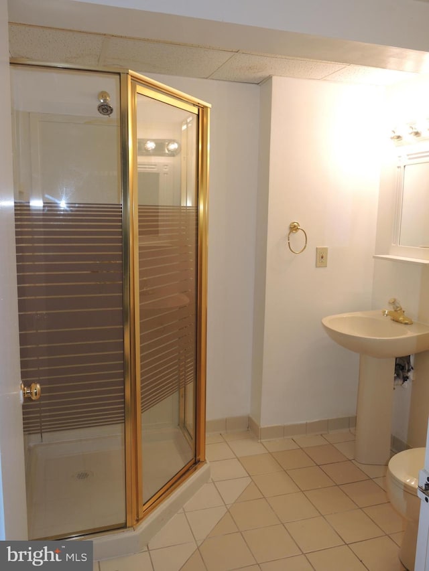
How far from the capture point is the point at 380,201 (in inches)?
123

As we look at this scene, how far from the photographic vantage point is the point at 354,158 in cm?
305

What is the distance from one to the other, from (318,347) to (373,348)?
25.8 inches

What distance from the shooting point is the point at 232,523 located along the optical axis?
2.32m

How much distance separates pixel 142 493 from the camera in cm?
219

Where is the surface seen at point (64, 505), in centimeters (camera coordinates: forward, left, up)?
(215, 69, -102)

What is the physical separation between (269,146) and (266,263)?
0.72 metres

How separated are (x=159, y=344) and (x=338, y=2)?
64.7 inches

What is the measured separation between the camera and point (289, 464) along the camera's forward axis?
9.43 ft

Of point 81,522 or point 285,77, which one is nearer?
point 81,522

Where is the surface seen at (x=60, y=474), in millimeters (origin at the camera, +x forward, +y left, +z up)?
(2229, 735, -903)

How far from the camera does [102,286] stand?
79.0 inches

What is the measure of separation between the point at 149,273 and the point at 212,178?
1.07 metres

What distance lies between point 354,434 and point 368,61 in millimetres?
2358

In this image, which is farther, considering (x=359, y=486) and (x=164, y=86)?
(x=359, y=486)

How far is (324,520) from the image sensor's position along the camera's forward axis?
2.36 m

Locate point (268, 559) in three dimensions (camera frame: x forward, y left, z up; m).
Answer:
(2.08, -0.24, -1.23)

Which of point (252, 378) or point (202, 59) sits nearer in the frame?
point (202, 59)

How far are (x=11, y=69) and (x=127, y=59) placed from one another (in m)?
0.87

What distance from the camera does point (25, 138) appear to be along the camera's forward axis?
1.89 m

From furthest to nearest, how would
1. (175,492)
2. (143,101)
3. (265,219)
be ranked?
(265,219), (175,492), (143,101)

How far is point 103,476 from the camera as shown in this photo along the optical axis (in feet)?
7.20

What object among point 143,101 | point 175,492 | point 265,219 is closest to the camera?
point 143,101
